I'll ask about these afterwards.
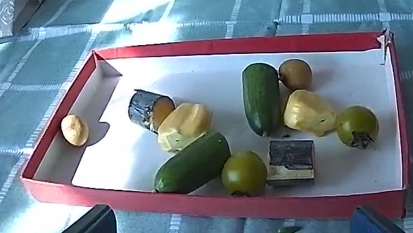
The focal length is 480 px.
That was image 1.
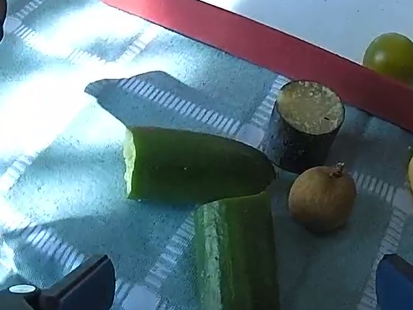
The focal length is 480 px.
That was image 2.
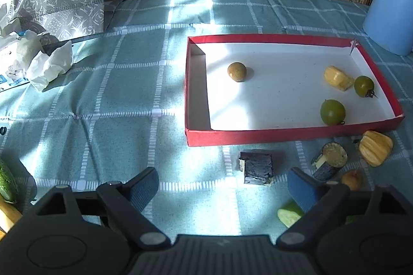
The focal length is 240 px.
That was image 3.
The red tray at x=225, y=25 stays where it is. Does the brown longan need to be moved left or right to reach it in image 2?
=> left
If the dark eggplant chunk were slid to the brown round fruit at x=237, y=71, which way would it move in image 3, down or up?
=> up
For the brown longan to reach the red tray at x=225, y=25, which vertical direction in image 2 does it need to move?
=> up
